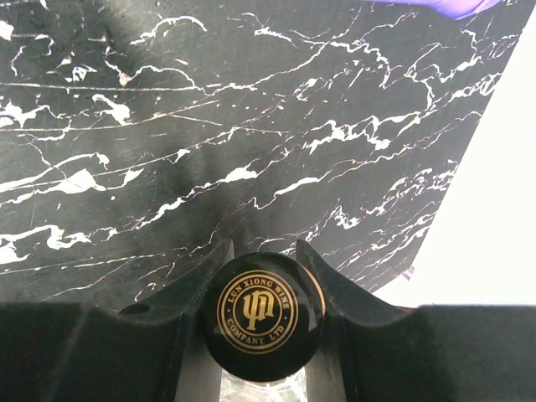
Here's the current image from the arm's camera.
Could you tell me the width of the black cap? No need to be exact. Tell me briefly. About 3 cm.
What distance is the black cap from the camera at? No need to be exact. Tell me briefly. 8 cm, roughly.
